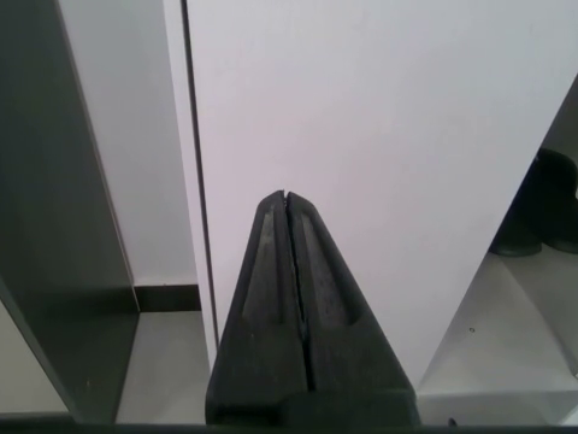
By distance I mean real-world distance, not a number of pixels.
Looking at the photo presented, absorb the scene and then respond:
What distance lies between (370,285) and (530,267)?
1.295 ft

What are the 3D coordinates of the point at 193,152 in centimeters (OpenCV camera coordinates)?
(-6.4, -4.3, 25.8)

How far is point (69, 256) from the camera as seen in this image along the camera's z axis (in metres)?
0.43

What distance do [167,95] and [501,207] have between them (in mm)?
388

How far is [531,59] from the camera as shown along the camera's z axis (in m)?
0.25

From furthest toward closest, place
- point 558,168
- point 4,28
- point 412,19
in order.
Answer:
point 558,168, point 4,28, point 412,19

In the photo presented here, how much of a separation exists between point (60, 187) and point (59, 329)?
0.15 m

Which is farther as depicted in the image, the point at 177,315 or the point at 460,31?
the point at 177,315

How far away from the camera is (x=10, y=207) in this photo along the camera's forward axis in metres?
0.32

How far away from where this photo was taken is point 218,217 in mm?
294

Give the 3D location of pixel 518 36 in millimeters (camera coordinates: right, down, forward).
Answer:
(132, -104, 240)

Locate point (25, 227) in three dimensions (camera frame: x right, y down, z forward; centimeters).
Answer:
(-24.4, 0.9, 34.4)

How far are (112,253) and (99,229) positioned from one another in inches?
2.40

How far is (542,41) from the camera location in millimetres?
244

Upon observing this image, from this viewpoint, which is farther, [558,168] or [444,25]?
[558,168]

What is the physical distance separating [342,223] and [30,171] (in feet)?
0.96

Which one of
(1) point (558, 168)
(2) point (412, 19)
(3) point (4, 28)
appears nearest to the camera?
(2) point (412, 19)

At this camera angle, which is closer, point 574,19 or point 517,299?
point 574,19

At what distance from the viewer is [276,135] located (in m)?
0.26

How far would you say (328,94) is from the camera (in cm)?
24.5

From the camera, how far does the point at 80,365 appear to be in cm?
45.1

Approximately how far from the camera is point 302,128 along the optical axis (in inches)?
10.12

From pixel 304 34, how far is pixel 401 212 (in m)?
0.15
